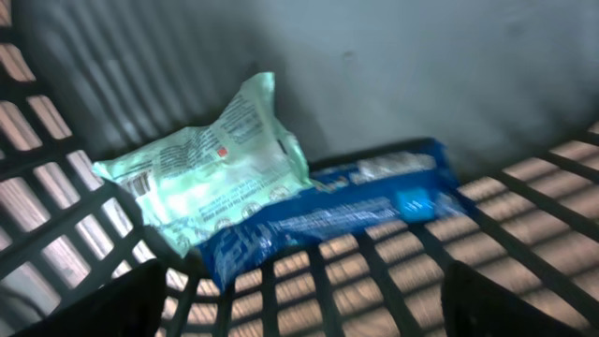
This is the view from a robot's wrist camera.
> If a laser pointer held at the blue packet at (398, 185) put its dot on the black barcode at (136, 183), in which direction across the image was it shining, right or left?
left
> Which direction, right or left, is a sideways-moving arm going if it passes over the blue packet at (398, 185) before the black barcode?
left
